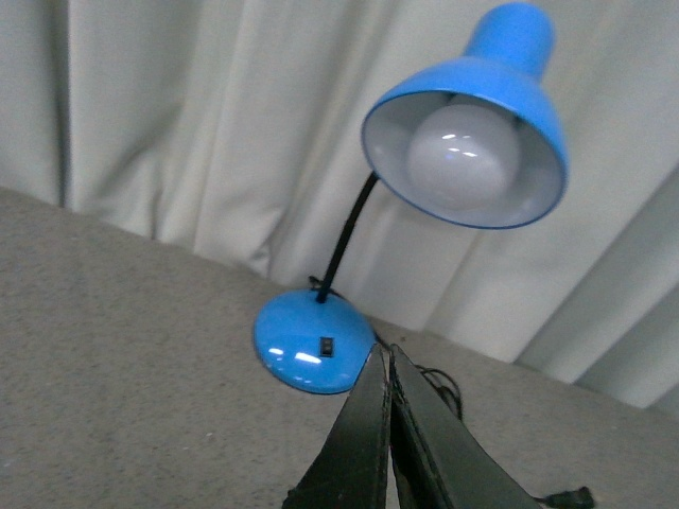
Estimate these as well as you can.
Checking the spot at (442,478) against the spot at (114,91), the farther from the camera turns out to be the spot at (114,91).
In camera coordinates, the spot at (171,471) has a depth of 33.1 cm.
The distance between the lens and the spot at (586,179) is 40.9 cm.
